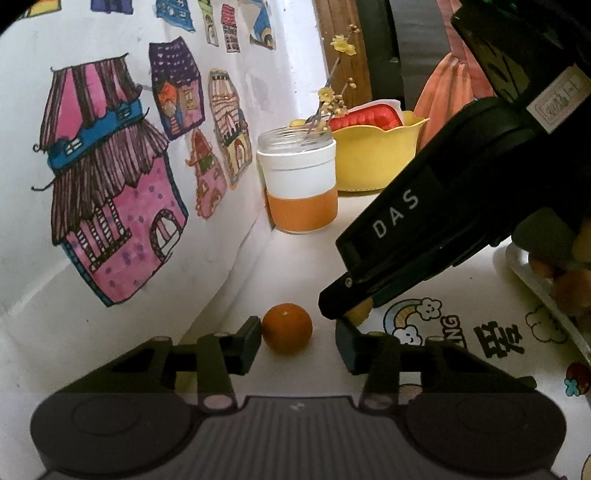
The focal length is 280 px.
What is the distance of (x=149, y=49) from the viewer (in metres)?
0.098

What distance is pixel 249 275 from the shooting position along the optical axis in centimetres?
24.6

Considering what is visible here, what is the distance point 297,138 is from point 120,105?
0.659ft

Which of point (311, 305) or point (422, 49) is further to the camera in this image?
point (422, 49)

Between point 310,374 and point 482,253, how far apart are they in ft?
0.643

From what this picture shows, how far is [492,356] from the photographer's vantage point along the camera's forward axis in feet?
0.436

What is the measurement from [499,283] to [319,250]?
0.171 meters

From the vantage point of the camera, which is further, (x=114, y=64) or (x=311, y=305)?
(x=311, y=305)

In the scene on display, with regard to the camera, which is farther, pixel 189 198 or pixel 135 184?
pixel 189 198

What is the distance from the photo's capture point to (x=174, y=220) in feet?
0.458

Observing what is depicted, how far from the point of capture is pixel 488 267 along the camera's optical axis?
20.2cm

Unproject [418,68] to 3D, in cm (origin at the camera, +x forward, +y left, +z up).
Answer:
(53.9, -31.5, 49.1)

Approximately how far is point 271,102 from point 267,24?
0.145 m

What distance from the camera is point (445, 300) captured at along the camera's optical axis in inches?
7.24

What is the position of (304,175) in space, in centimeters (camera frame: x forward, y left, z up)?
(26.0, -0.7, 7.9)

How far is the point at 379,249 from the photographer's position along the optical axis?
9.3 centimetres

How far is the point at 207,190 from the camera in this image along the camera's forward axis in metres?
0.168

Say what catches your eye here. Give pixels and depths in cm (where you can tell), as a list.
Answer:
- metal tray (535, 280)
- flowering twig (327, 95): 26.5 cm
- orange fruit (287, 328): 16.1 cm
